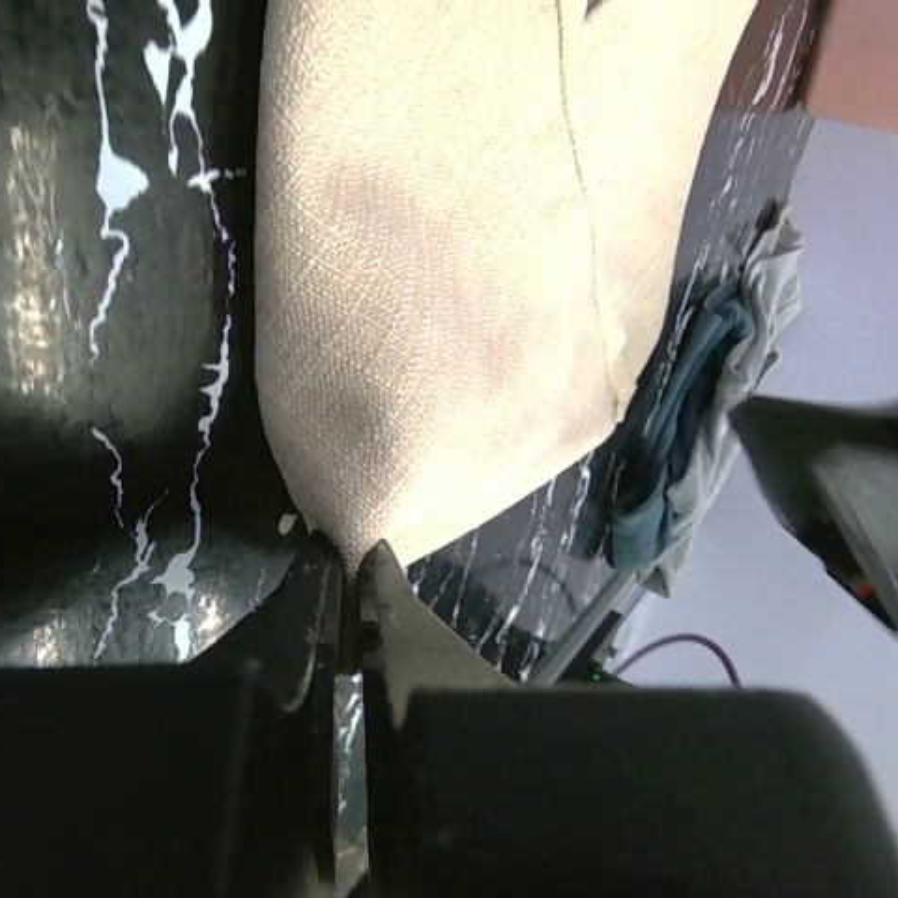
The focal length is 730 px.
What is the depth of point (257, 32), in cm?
10.5
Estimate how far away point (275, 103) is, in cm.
10.6
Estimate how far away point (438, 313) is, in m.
0.151
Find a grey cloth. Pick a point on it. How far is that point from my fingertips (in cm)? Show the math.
Where the fingertips would meet: at (356, 550), depth: about 14.9 cm
Grey cloth: at (777, 285), depth: about 56.6 cm
Ahead = object depth - fingertip depth = 56.6 - 14.9 = 41.7 cm
Right of the fingertips: about 32.4 cm
Down from the fingertips: about -15.3 cm
Distance = sqrt(ahead^2 + right^2 + down^2) = sqrt(41.7^2 + 32.4^2 + (-15.3)^2) = 55.0 cm
